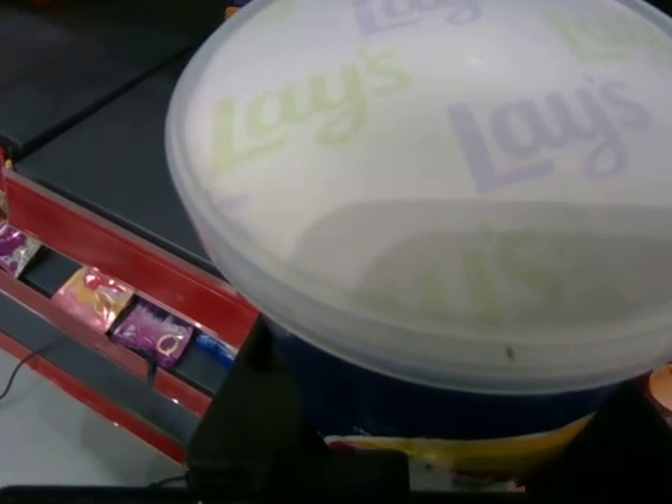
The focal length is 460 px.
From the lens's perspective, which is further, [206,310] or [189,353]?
[189,353]

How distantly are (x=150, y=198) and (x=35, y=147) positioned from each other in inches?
4.48

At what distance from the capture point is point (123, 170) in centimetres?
36.3

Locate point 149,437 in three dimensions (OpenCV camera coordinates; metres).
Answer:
(-0.400, 0.403, 1.035)

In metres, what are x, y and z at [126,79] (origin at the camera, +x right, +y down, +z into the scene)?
(-0.186, -0.155, 0.434)

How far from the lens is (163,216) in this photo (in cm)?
33.8

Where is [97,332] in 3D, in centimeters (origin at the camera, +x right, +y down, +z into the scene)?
(-35.9, 12.3, 73.4)

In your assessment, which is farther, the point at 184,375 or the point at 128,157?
the point at 184,375

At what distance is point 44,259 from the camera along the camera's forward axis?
0.80 metres

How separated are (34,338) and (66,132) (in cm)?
90.7

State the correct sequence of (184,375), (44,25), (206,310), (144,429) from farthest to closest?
(144,429) > (184,375) > (44,25) > (206,310)

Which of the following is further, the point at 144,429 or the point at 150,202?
the point at 144,429

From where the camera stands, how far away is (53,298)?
76.0 centimetres

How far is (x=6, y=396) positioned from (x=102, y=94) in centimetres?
101.8

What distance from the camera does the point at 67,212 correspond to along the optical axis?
34.3cm

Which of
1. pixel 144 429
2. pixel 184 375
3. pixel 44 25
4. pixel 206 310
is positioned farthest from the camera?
pixel 144 429

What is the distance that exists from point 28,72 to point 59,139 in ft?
0.33

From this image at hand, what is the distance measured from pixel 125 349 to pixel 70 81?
418 millimetres

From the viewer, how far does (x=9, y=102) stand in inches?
15.91

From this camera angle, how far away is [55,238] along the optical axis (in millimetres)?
357

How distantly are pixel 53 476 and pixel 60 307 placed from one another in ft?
1.77

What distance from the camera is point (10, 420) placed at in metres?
1.11

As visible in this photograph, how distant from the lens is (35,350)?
43.14 inches
